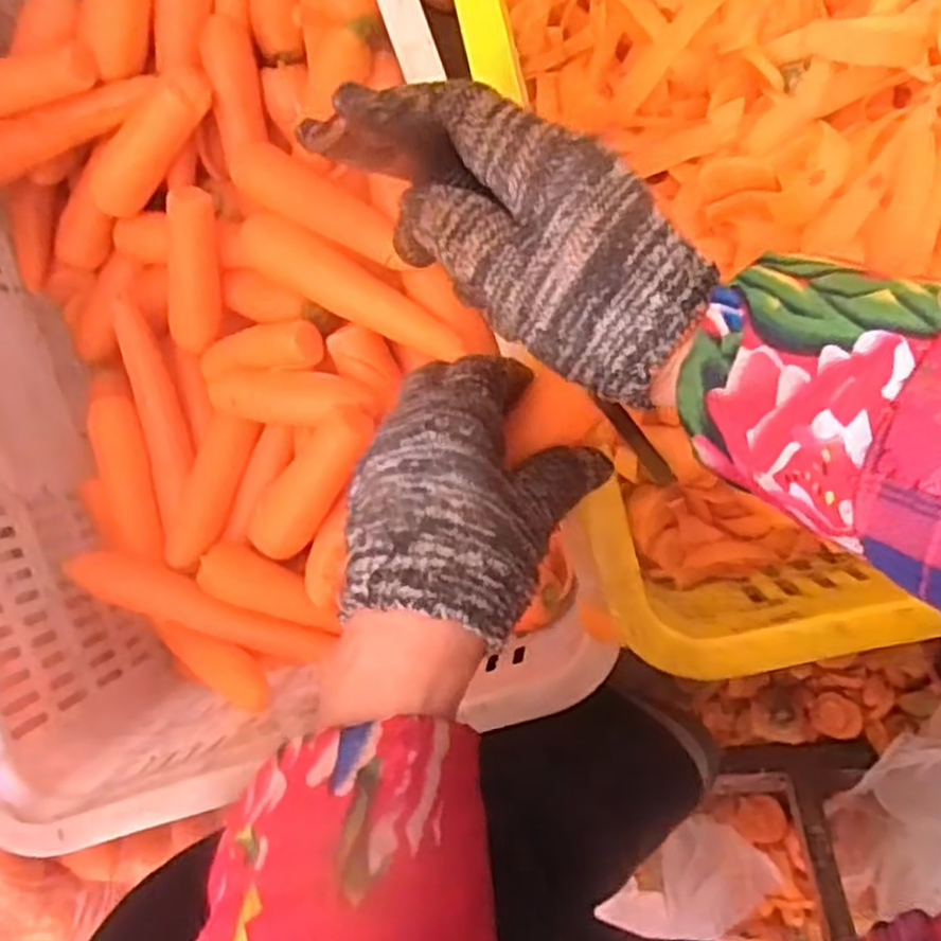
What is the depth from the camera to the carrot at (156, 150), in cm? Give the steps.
Edge pixels: (196, 68), (103, 212)
Actual size parallel to the image plane: about 11.3 cm
Size in the image = sqrt((196 - 103)^2 + (212 - 68)^2) = 171 px
Focal length: about 830 px
Depth = focal length * actual size / size in the image = 830 * 11.3 / 171 = 54.8 cm
